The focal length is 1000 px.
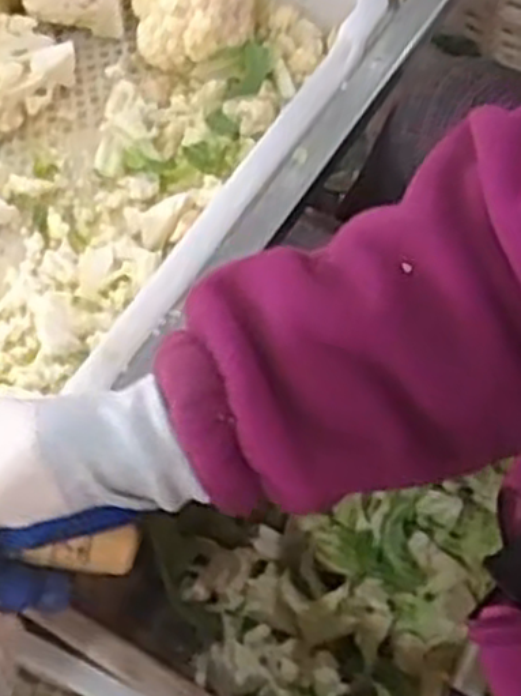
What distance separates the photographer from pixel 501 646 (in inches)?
18.55

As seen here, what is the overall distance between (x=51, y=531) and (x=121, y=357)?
7.01 inches

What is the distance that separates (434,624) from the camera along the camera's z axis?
2.640 ft

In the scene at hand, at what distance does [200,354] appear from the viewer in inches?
16.08

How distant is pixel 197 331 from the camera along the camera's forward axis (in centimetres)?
41.4

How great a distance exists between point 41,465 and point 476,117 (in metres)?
0.226

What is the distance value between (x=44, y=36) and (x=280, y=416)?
1.311ft

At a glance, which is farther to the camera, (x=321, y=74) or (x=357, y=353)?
(x=321, y=74)

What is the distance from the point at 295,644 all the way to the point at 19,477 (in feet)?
1.557

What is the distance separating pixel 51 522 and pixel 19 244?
11.32 inches

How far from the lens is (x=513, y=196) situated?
0.374 meters

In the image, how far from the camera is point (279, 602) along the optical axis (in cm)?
82.2

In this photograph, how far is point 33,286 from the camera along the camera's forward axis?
2.065ft

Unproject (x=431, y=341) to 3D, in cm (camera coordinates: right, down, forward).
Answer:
(6.7, -0.3, 39.2)

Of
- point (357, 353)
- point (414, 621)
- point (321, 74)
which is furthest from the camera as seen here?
point (414, 621)

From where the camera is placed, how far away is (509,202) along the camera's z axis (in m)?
0.375

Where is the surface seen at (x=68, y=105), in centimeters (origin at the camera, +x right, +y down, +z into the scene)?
(-13.4, -16.8, 68.8)

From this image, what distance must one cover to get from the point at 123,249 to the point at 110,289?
25 mm

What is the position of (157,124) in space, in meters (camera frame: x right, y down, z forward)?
(-0.070, -0.150, 0.668)

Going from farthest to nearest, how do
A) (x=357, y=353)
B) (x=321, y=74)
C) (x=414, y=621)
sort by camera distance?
(x=414, y=621), (x=321, y=74), (x=357, y=353)

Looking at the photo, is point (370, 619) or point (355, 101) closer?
point (355, 101)

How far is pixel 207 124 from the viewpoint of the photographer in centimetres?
64.8
